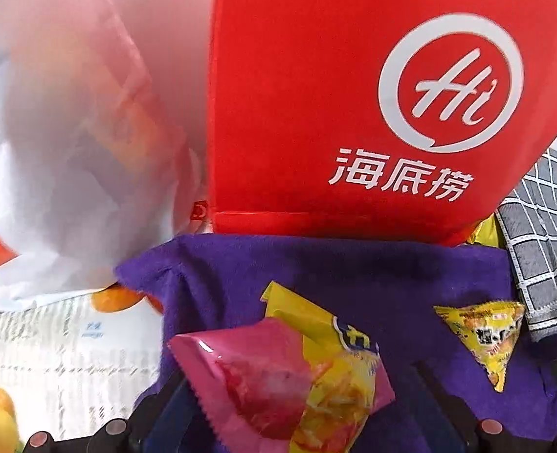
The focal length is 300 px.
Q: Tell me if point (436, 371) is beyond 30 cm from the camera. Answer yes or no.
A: No.
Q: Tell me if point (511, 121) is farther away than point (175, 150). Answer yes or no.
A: No.
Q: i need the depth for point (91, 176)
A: Roughly 11.8 cm.
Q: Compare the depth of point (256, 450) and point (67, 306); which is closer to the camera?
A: Point (256, 450).
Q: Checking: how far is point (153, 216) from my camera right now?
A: Roughly 17.2 cm.
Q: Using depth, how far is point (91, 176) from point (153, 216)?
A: Roughly 5.8 cm.
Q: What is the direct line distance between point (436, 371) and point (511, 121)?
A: Roughly 17.5 cm.
